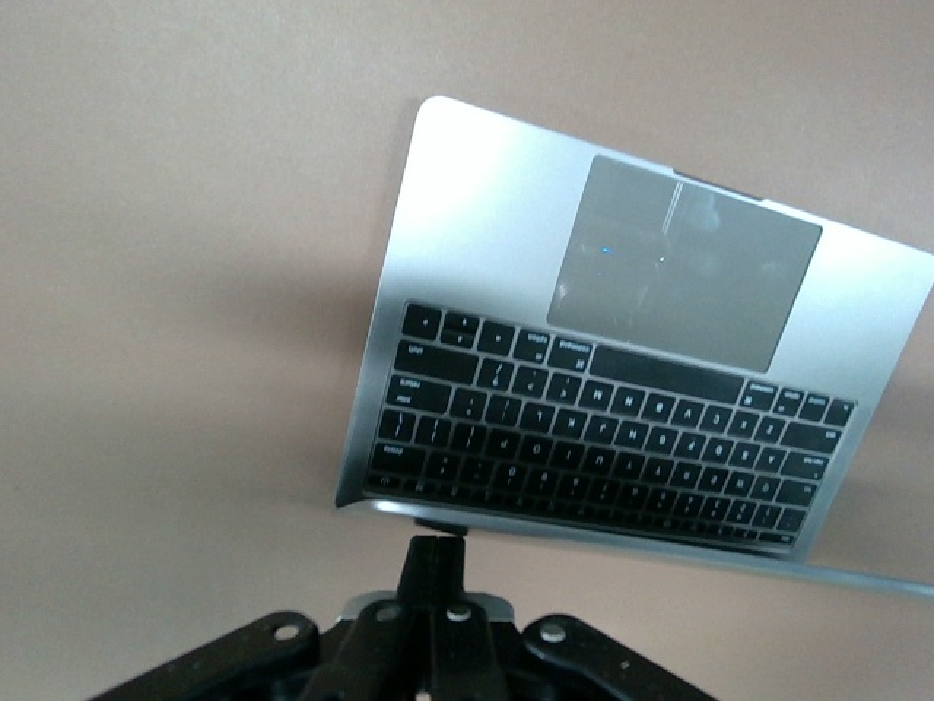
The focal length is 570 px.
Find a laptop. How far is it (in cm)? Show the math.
Pixel: (628, 351)
Endpoints: (598, 541), (681, 172)
Apparent size = √((681 − 598)² + (541 − 172)²) = 378 px
Actual size ≈ 20.6 cm
Depth = focal length × actual size ÷ apparent size = 570 × 20.6 ÷ 378 = 31.1 cm
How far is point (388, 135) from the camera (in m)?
0.254
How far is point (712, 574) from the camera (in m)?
0.361
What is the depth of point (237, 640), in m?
0.106
